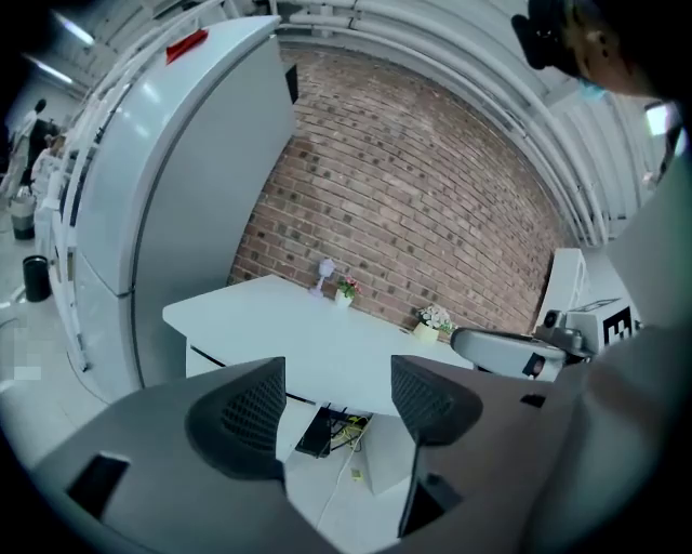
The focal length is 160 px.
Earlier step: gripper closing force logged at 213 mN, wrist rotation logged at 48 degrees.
Q1. What is the depth value of the point at [314, 275] in cm?
A1. ~81.0 centimeters

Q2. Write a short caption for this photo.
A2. Robot gripper facing a white table with potted flowers

Q3. the depth at the point at [329, 411] in cm?
A3. ~84.9 centimeters

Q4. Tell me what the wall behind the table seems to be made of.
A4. The wall seems to be made of brick.

Q5. Is the point at [285, 269] nearer the camera than the desk at [315, 325], or is it the reverse?
A5. the desk at [315, 325]

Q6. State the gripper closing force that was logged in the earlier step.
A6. The logged gripper closing force was 213 mN.

Q7. Which one is deeper in the image, the point at [291, 383] or the point at [261, 146]?
A7. the point at [261, 146]

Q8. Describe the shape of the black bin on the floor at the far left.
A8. Roughly cylindrical

